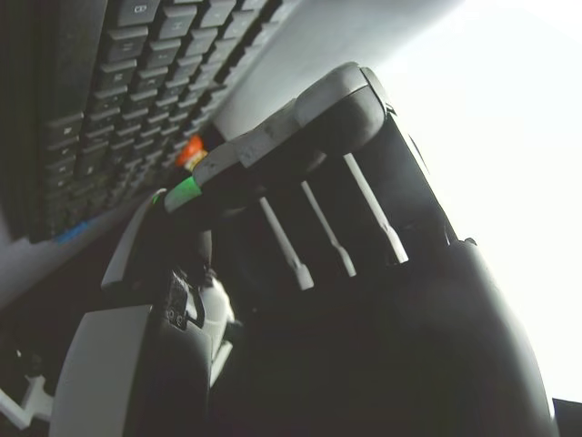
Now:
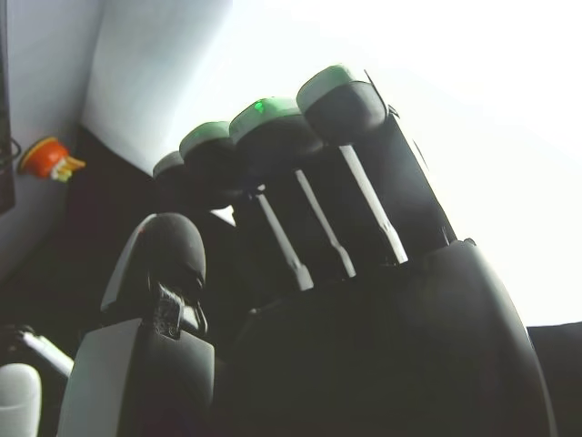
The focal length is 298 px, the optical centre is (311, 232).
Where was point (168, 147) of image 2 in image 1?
hidden
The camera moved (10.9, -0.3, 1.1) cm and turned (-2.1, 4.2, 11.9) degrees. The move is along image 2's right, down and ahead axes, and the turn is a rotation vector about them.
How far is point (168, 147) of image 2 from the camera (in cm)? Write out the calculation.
In image 1: hidden, so can't triangulate
Depth by eye ≈ 45.4 cm
